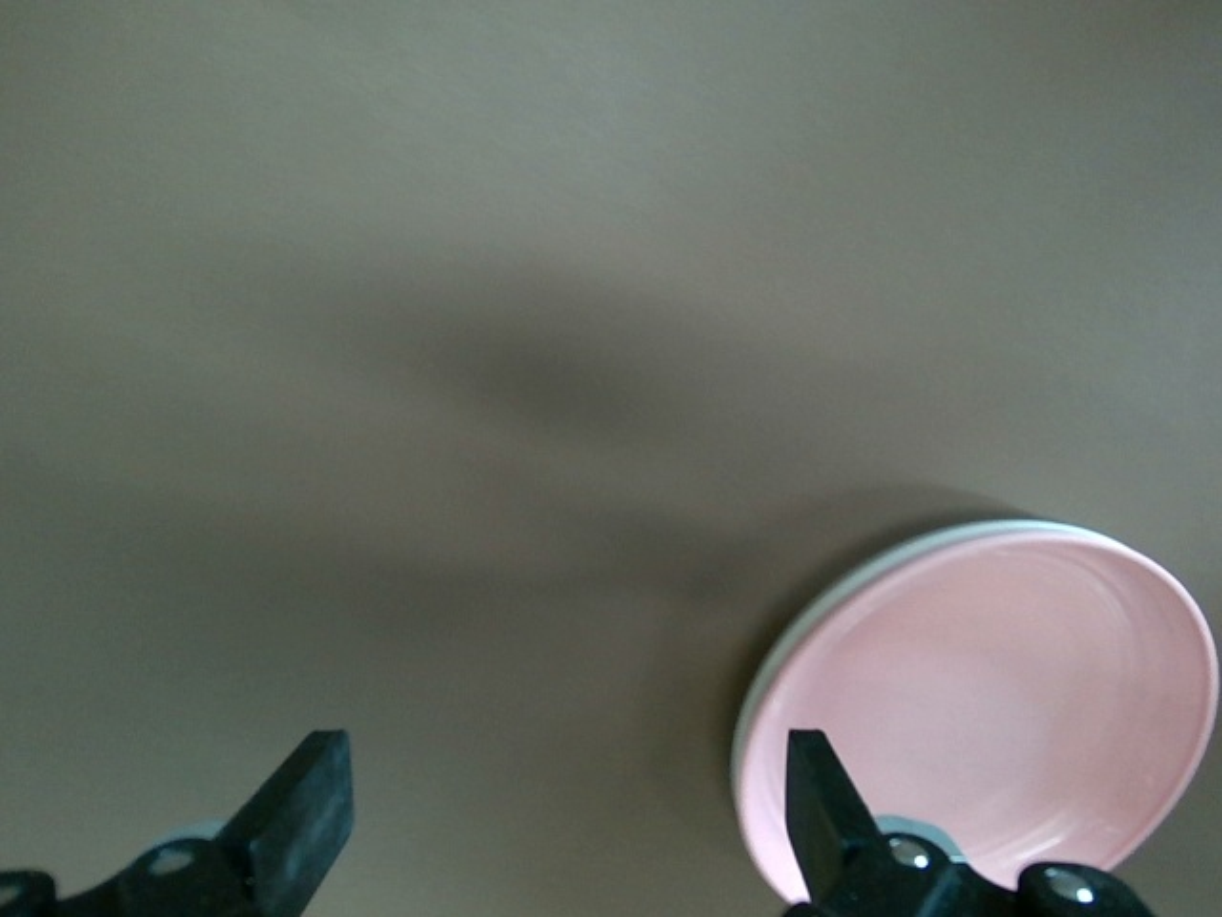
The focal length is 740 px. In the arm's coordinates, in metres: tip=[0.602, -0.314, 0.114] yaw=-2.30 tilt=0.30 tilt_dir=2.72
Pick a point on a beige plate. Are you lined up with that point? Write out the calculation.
Beige plate: at (841, 598)
Where the gripper would land: (558, 519)
Gap right in the picture ≈ 0.103 m
Gap up in the picture ≈ -0.031 m
Picture right, in the arm's axes = (cos(yaw), sin(yaw)) = (cos(-2.30), sin(-2.30)) = (-0.666, -0.746)
Picture up, in the arm's axes = (-sin(yaw), cos(yaw)) = (0.746, -0.666)
Move = gap right × picture right + gap up × picture up = 0.103 × (-0.666, -0.746) + (-0.031) × (0.746, -0.666) = (-0.092, -0.056) m
Goal = tip + move = (0.602, -0.314) + (-0.092, -0.056) = (0.510, -0.370) m
Distance to move = √((-0.092)² + (-0.056)²) = 0.108 m
Lined up (within 0.02 m)? 0.108 ≥ 0.02, so no
